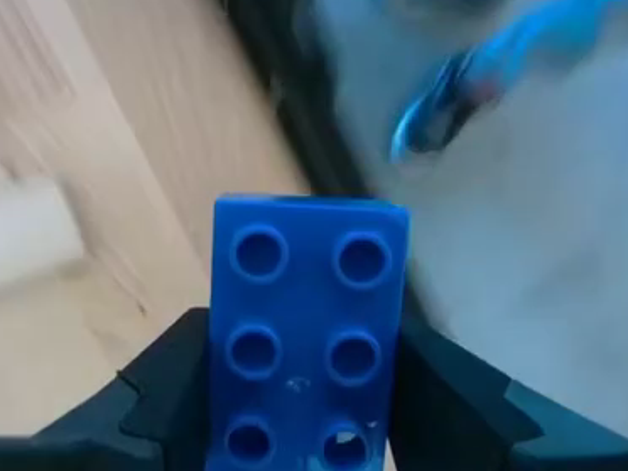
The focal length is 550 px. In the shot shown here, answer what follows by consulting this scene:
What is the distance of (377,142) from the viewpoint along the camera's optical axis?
9.84 inches

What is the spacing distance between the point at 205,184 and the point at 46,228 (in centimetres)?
6.6

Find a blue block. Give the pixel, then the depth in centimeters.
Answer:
(304,355), 8.7 centimeters

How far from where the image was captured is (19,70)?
203mm

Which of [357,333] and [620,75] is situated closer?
[357,333]

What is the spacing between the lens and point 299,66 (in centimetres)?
23.8

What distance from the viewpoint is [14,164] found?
20.1cm

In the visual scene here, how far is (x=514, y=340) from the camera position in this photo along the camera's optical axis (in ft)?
0.884

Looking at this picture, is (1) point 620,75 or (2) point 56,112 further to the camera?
(1) point 620,75

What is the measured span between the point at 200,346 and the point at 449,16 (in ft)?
0.750

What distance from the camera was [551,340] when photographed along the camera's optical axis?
276mm

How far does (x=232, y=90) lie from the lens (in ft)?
0.755

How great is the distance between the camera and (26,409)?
0.653ft

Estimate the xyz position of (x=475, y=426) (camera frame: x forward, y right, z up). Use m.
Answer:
(0.068, 0.019, -0.023)

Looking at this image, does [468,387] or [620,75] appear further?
[620,75]

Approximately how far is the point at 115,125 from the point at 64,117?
2.0cm

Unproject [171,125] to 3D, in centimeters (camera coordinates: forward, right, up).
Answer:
(22.1, -5.9, 4.5)

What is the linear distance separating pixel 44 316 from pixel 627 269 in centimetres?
27.6
